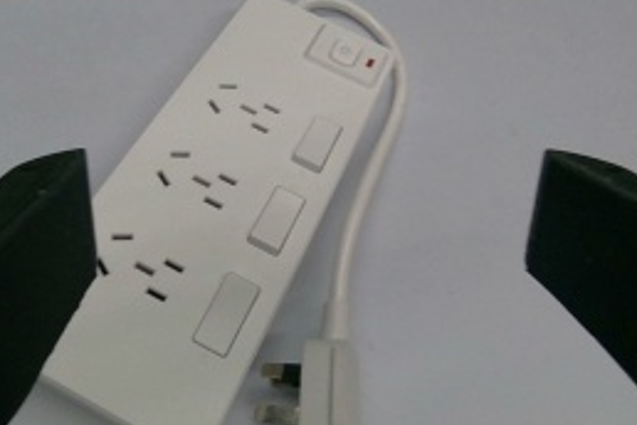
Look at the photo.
Q: In a 1x2 grid whose cells are indexed by decreasing x, which cell contains the power strip, column 0 or column 1?
A: column 1
Q: Seen from behind a backlit sign showing this photo, does the power strip appear to the right or left of the plug?
A: right
Q: After rotating the image 180 degrees, would the plug be shown higher than the power strip?
A: yes
